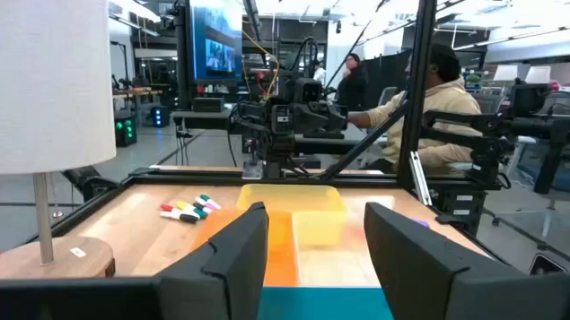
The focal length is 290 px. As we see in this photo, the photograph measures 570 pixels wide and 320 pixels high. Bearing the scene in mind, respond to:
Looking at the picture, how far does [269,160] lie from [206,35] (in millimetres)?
676

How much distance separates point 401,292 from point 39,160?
34.0 cm

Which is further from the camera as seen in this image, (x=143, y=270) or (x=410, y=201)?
(x=410, y=201)

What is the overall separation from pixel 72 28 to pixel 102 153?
0.13 meters

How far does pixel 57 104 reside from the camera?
0.29m

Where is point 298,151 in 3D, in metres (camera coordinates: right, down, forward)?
(0.051, -0.034, 1.111)

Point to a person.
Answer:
[438, 97]

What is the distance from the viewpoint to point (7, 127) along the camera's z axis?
0.27 metres

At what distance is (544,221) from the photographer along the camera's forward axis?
238.2cm

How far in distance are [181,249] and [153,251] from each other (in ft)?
0.14

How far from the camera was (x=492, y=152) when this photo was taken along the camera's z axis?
2.560 feet

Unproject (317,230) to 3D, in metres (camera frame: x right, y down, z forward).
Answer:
(0.055, 0.120, 0.490)

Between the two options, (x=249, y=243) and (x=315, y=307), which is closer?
(x=249, y=243)

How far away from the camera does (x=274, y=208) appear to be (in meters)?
0.55

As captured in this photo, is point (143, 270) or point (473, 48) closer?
point (143, 270)

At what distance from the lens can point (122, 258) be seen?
44.0cm

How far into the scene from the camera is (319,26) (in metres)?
5.13

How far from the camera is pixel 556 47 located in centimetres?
430.5
